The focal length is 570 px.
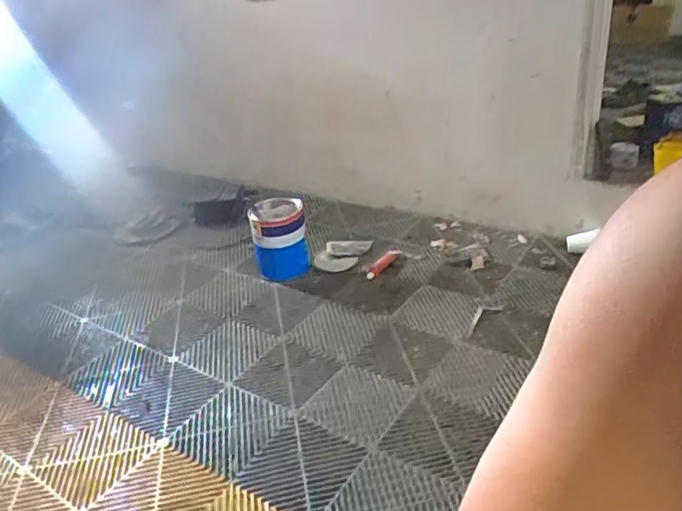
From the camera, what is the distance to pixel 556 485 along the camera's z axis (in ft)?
0.798

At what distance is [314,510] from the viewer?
39.90 inches

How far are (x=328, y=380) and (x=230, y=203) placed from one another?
3.309 feet

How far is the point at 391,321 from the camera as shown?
1.481 meters

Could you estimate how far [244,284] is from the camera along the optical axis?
167.8cm

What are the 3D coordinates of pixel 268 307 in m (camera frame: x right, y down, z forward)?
(-0.204, 0.147, 1.602)

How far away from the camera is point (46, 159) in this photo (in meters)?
2.097

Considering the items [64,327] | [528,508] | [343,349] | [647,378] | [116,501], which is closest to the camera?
[647,378]

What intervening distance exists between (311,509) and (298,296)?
70.3 cm

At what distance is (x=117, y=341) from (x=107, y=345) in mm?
29

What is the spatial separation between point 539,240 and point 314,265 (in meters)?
0.684

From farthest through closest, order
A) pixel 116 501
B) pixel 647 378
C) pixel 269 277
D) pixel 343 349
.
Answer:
pixel 269 277
pixel 343 349
pixel 116 501
pixel 647 378

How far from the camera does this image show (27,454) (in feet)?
3.978

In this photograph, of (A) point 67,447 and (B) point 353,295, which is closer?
(A) point 67,447

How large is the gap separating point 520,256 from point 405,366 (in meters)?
0.572

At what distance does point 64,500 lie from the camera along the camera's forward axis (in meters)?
1.087

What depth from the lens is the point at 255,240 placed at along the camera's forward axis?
166.3 centimetres

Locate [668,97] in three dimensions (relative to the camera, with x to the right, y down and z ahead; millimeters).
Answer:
(1355, -654, 2359)

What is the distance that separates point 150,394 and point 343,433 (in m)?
0.481

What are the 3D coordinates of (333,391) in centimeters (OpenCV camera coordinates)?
(-1.7, 30.8, 129.0)

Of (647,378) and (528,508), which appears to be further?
(528,508)

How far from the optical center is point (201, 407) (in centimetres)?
126.3

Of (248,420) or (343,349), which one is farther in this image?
(343,349)
